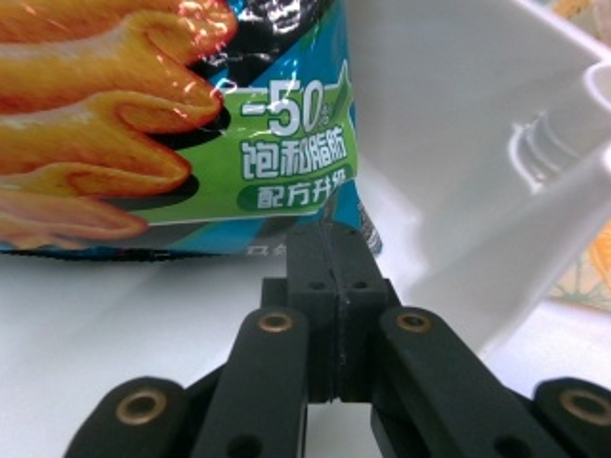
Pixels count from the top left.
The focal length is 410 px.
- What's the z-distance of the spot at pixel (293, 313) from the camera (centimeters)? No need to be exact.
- Around 7 cm
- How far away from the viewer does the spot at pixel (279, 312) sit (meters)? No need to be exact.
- Around 0.07 m
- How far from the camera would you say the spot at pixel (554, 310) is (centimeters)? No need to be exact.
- Around 16 cm
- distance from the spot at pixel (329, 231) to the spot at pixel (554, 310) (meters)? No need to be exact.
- Around 0.11 m
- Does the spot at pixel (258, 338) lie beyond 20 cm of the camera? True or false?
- False
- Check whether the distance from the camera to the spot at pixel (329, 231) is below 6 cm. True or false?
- False
